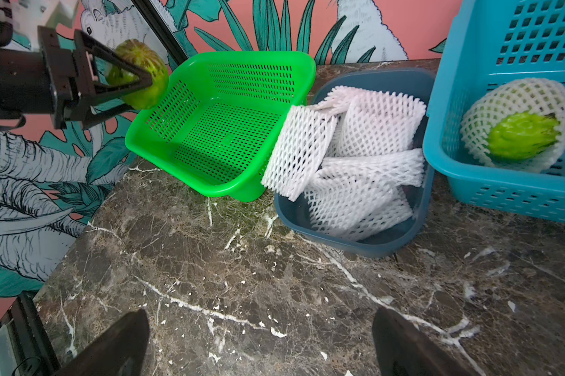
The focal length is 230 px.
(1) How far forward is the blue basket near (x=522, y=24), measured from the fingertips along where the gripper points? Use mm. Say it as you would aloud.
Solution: Two hundred sixty-seven millimetres.
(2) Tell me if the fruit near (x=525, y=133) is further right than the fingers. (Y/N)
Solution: Y.
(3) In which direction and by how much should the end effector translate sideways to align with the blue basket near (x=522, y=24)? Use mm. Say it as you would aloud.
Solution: Right by three hundred ten millimetres.
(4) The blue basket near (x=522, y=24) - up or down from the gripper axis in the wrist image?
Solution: Up.
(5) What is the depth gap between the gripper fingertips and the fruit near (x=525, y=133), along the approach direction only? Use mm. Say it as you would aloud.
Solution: One hundred fifty-seven millimetres.
